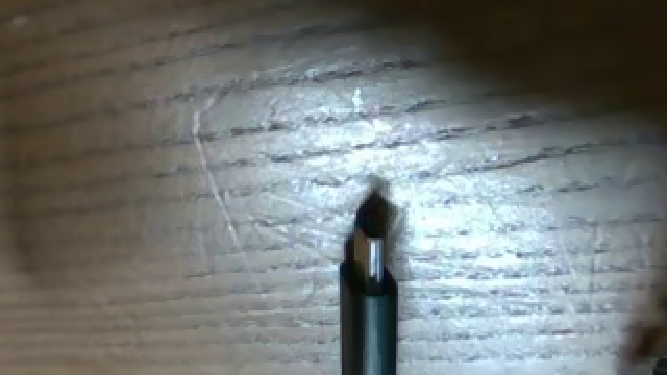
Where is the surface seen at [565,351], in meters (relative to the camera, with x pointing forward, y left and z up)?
(0.103, -0.034, -0.024)

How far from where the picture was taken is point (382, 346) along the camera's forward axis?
0.10 metres

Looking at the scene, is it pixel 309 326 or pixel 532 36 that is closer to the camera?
pixel 532 36

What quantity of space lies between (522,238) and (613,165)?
0.01 m

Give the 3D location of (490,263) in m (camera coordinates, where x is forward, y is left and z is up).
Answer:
(0.096, -0.022, -0.011)

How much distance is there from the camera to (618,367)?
0.341ft

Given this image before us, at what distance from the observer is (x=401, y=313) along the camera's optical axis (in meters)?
0.10

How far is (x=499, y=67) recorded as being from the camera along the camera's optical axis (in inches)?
3.19

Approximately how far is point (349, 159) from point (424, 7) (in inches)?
0.87

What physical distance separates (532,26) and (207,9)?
38 millimetres

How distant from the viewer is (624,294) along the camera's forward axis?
9.6 centimetres

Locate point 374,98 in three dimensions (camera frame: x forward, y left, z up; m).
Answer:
(0.085, -0.005, 0.011)

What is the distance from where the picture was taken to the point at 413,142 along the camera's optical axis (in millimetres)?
87

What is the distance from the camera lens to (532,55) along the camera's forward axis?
8.0 centimetres

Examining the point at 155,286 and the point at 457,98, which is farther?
the point at 155,286

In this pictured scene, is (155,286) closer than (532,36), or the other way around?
(532,36)

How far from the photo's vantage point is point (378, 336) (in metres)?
0.10

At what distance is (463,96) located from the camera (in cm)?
8.3

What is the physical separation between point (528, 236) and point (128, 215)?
57 millimetres

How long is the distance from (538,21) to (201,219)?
5.2cm

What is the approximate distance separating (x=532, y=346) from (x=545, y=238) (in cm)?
2.0
